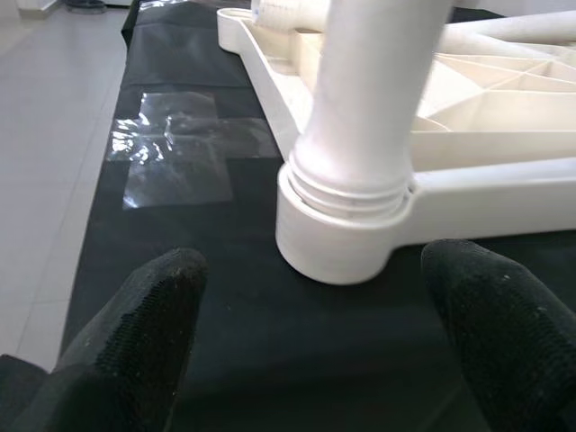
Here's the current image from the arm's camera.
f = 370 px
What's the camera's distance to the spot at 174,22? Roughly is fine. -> It's 51 cm away.
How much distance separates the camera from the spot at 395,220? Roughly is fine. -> 16 cm from the camera.
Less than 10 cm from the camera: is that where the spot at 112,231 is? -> no
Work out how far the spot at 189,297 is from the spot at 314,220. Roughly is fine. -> That's roughly 9 cm.
